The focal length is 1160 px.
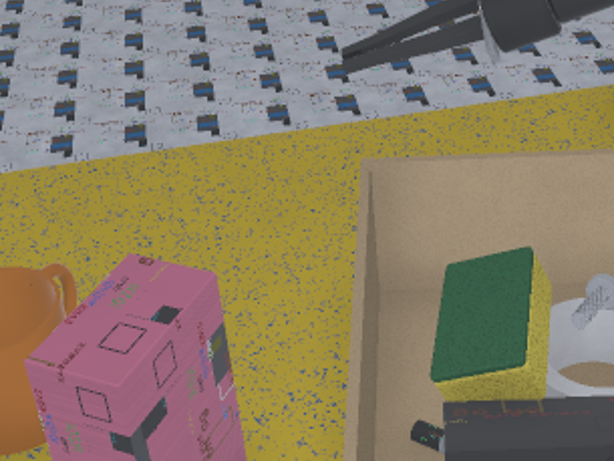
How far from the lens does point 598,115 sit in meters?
1.08

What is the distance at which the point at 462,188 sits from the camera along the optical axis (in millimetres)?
833

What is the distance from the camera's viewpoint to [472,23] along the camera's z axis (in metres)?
0.88

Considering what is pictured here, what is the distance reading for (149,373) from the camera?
63.3 cm

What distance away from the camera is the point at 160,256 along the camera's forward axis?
3.161ft

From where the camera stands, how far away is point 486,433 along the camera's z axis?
0.65m
